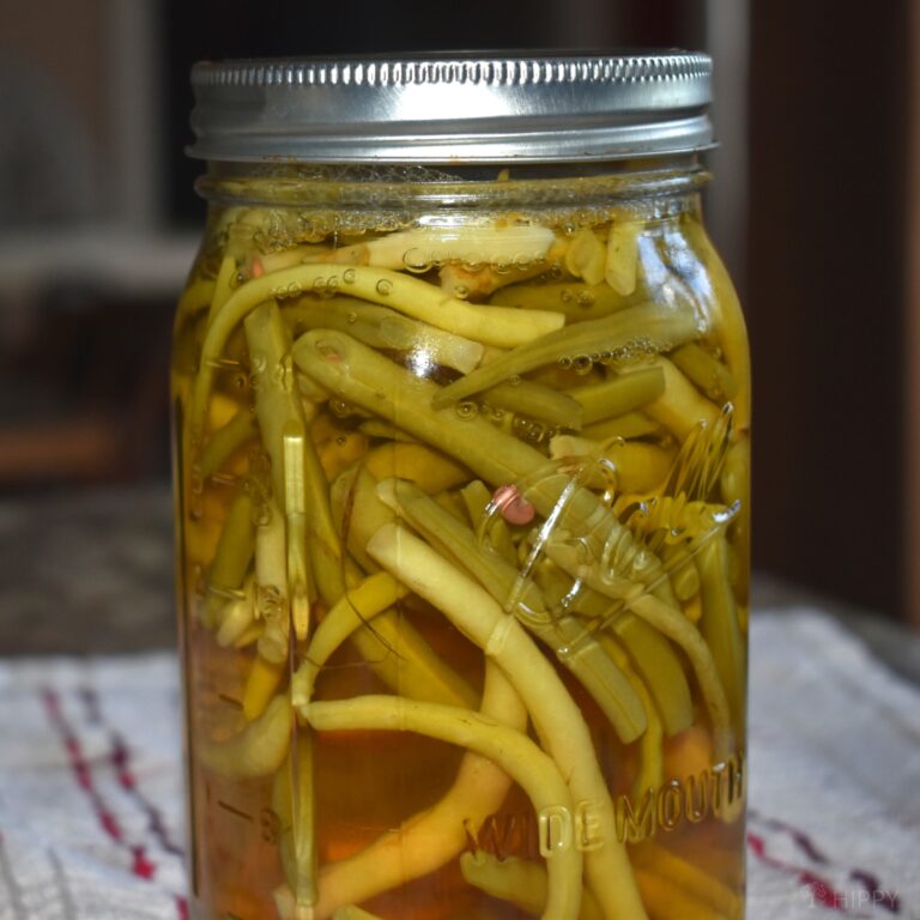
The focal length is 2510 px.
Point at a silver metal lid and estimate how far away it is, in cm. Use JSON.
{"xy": [451, 109], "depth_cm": 42.2}
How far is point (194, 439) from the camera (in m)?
0.462
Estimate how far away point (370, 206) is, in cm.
43.2
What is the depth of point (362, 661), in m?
0.436
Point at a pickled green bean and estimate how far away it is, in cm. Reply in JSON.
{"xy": [524, 606], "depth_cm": 42.9}
